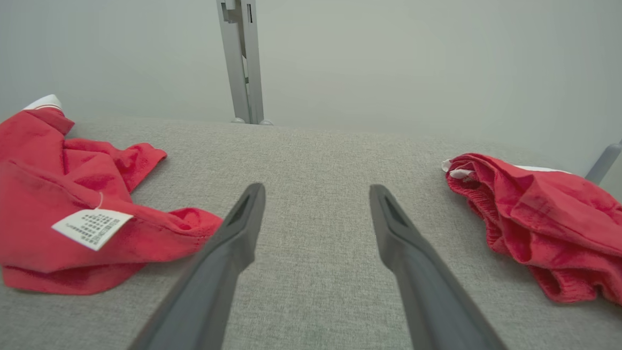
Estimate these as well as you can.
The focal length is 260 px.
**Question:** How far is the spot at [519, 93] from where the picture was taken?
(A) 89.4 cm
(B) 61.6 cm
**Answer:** (B) 61.6 cm

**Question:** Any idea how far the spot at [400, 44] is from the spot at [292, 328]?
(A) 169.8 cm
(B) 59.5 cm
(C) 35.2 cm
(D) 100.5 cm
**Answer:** (B) 59.5 cm

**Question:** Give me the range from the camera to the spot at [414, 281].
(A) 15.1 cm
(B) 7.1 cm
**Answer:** (B) 7.1 cm

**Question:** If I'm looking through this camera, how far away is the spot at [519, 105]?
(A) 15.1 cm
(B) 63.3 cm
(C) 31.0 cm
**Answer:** (B) 63.3 cm

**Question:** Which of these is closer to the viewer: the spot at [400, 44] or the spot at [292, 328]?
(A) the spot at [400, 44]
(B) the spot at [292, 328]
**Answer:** (B) the spot at [292, 328]

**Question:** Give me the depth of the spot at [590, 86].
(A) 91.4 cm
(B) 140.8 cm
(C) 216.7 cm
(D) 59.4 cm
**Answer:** (D) 59.4 cm

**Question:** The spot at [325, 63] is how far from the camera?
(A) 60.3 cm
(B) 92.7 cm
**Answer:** (A) 60.3 cm

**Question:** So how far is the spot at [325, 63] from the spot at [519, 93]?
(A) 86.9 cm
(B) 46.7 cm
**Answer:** (B) 46.7 cm

